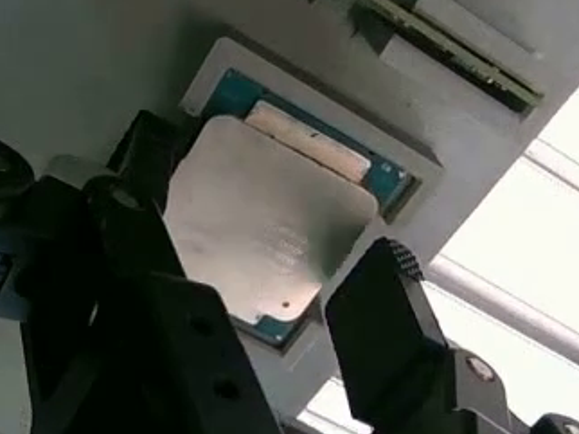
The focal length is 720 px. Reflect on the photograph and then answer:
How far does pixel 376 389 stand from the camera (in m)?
0.132

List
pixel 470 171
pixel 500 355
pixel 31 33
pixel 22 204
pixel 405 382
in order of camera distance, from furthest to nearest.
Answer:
pixel 500 355 → pixel 470 171 → pixel 31 33 → pixel 405 382 → pixel 22 204

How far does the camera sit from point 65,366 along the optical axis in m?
0.102

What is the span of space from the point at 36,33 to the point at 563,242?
0.456 feet

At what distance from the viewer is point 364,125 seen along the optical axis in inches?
6.08

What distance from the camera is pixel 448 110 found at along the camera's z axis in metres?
0.164

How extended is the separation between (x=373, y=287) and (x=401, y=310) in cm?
1.2

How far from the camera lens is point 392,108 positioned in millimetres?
163

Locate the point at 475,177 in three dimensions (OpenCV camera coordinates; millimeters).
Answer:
(43, -9, 172)

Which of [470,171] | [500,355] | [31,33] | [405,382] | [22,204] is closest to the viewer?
[22,204]

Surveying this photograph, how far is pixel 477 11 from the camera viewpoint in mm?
155

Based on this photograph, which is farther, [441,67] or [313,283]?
[313,283]

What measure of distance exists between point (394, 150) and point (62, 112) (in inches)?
2.93

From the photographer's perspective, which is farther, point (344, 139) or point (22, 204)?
point (344, 139)

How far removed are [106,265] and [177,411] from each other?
3.0cm

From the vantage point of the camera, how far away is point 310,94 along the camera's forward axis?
150 millimetres

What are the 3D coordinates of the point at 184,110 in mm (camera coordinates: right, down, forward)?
(-24, -24, 160)

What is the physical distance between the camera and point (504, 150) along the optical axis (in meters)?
0.170

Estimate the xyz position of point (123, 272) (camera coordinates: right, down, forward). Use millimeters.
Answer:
(-23, 8, 95)

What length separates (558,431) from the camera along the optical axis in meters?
0.114

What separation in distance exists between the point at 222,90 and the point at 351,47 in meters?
0.031

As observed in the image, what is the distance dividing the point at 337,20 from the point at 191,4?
31 millimetres

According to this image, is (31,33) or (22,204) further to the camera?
(31,33)
